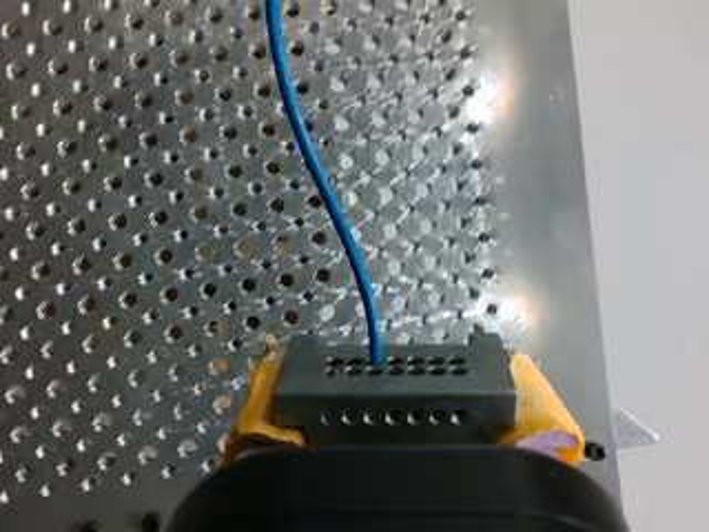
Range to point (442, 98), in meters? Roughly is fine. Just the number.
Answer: 0.36
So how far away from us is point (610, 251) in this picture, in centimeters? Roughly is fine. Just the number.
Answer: 38
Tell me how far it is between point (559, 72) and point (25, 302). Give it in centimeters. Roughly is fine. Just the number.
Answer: 31
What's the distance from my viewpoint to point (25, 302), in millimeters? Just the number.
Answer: 345
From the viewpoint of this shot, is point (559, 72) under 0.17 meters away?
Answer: no
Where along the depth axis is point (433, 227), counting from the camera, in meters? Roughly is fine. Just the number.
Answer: 0.36
